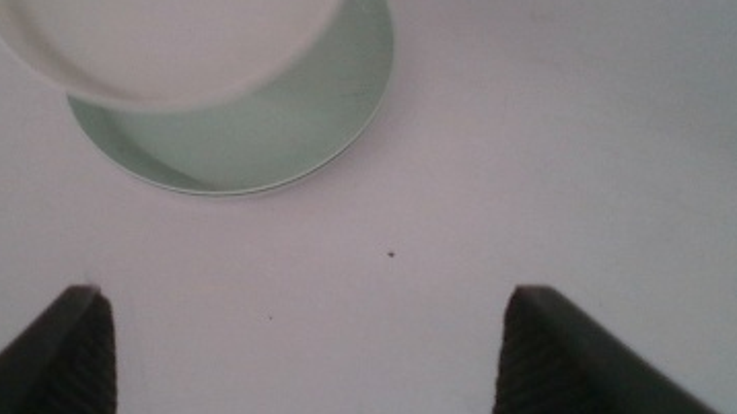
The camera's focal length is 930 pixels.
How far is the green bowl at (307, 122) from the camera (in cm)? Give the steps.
Actual size: about 16.2 cm
Edge pixels: (122, 164), (392, 46)
Apparent size = sqrt((392 - 122)^2 + (164 - 46)^2) = 295 px
Distance from the camera = focal length * actual size / apparent size = 930 * 16.2 / 295 = 51.1 cm
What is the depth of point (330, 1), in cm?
41.4
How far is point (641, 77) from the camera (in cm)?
50.8
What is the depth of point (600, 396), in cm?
8.7
